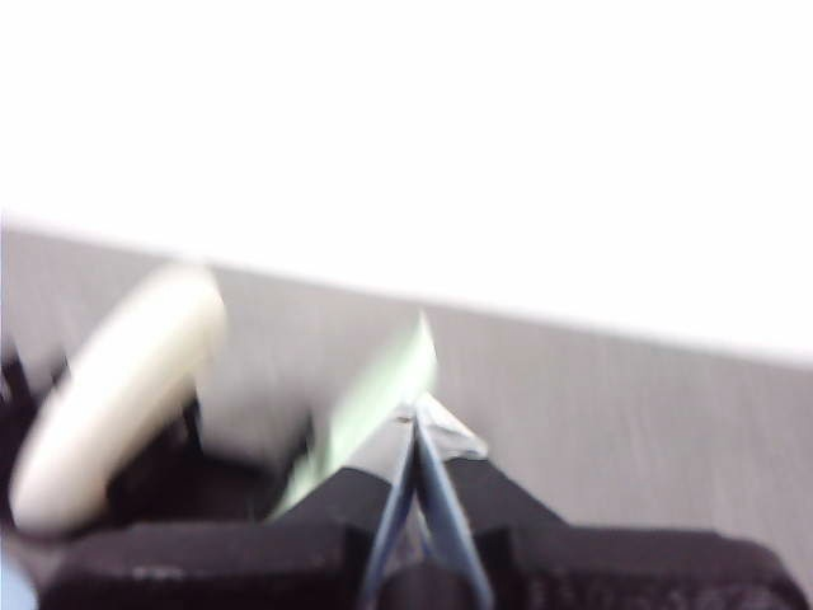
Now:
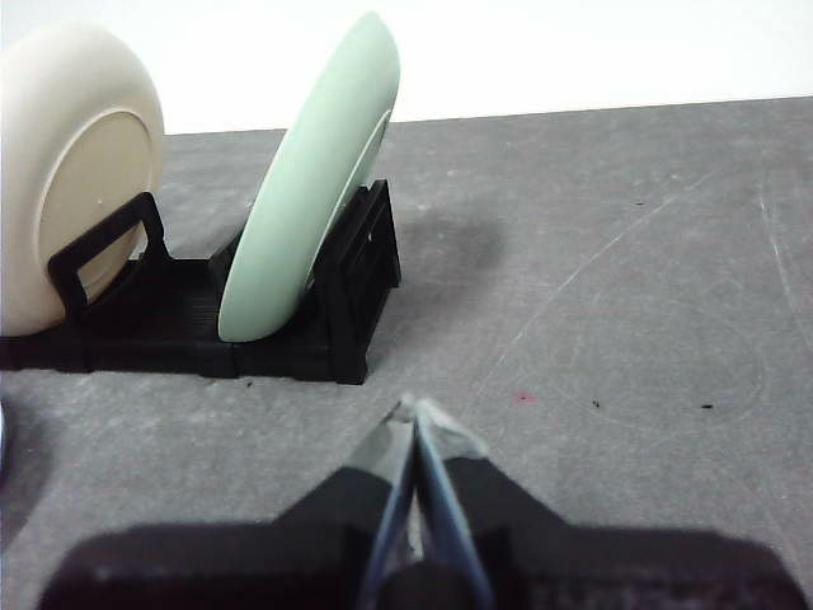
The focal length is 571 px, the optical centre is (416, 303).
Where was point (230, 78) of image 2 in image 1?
[272, 229]
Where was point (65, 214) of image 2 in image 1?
[134, 441]
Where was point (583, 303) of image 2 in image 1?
hidden
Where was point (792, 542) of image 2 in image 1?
out of view
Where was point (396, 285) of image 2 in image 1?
hidden
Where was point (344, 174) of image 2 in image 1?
hidden
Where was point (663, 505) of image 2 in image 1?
out of view
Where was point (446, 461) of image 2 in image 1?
on the gripper
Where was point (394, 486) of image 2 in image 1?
on the gripper
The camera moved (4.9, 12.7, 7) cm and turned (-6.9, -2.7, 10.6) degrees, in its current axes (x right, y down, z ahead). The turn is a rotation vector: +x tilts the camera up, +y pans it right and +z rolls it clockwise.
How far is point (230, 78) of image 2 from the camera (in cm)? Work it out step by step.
Match in image 1: (272, 229)
Lens distortion: small
Without the rotation = (272, 229) rotated by (6.9, 2.7, -10.6) degrees = (280, 185)
Shift in y = 185 - 78 = 107 px
Pixels from centre = 185 - 303 = -118 px
Depth = (focal length * move down - pixels from centre * move ahead) / shift = (571 * 12.7 - (-118) * 7) / 107 = (7251.7 - (-826)) / 107 = 8077.7 / 107 = 75.5 cm
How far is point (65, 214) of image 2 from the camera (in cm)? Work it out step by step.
Match in image 1: (134, 441)
Lens distortion: small
Without the rotation = (134, 441) rotated by (6.9, 2.7, -10.6) degrees = (196, 413)
Shift in y = 413 - 214 = 199 px
Pixels from centre = 413 - 303 = 110 px
Depth = (focal length * move down - pixels from centre * move ahead) / shift = (571 * 12.7 - 110 * 7) / 199 = (7251.7 - 770) / 199 = 6481.7 / 199 = 32.6 cm
